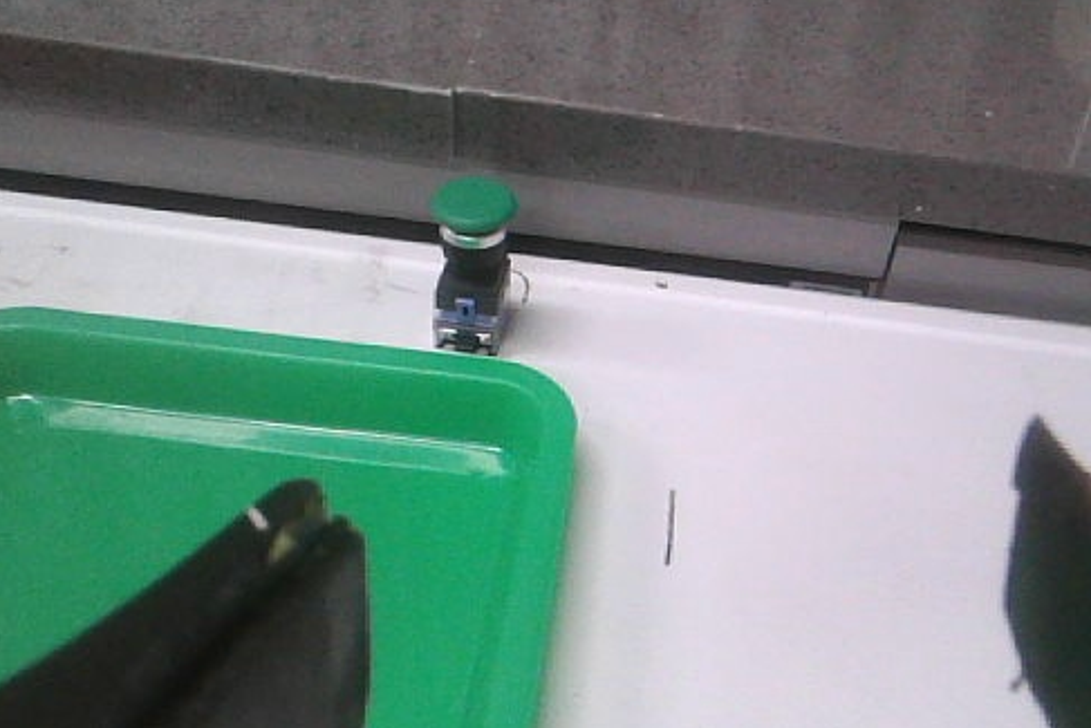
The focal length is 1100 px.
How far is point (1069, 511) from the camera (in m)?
0.10
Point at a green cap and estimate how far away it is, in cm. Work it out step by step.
Pixel: (471, 207)
Endpoints: (431, 206), (516, 206)
Size in pixels = 516 − 431 = 85 px
Physical size ≈ 3.7 cm
Depth = focal length × physical size / size in pixels = 1100 × 3.7 / 85 = 47.9 cm
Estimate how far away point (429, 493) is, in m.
0.44
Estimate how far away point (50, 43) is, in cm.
51.9
